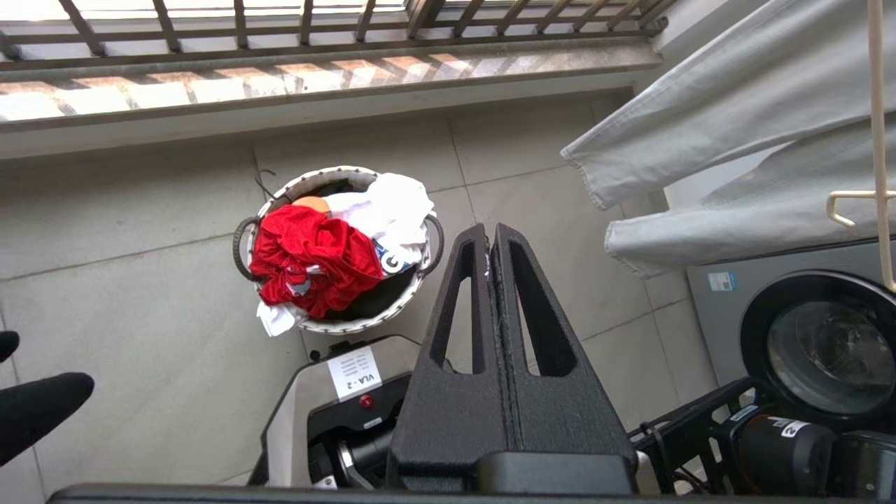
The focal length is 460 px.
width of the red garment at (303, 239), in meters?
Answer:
0.251 m.
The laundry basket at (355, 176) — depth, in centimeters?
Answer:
103.7 cm.
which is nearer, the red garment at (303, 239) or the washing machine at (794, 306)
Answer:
The red garment.
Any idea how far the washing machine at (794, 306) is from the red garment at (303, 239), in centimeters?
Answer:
149.6 cm.
